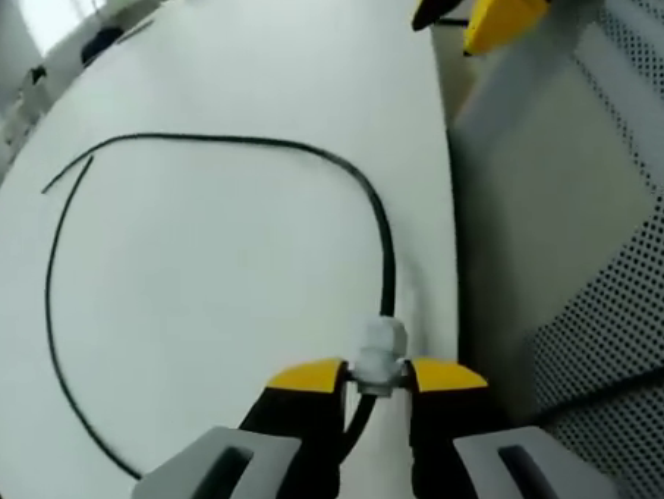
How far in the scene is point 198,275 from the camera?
220 mm

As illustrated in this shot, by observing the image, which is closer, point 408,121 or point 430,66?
point 408,121

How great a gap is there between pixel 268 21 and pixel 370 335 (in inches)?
22.22

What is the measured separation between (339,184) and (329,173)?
0.014m

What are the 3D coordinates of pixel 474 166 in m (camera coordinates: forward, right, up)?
(0.209, 0.106, 0.062)

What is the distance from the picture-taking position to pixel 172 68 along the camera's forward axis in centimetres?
43.2

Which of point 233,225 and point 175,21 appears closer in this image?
point 233,225

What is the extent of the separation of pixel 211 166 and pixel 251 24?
0.387 metres

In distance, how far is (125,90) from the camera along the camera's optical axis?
45.1cm

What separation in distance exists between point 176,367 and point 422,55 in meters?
0.394

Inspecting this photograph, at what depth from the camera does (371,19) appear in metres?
0.373

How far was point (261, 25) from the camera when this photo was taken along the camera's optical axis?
0.440 metres

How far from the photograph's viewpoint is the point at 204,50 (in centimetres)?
43.6

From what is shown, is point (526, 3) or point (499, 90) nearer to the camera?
point (526, 3)

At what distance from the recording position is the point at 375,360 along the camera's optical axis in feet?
0.386

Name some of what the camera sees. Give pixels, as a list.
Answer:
- white cable gland (380, 344)
- black cable (254, 143)

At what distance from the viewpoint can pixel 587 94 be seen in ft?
0.326

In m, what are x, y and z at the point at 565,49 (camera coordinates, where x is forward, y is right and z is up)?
(0.106, 0.124, 0.108)
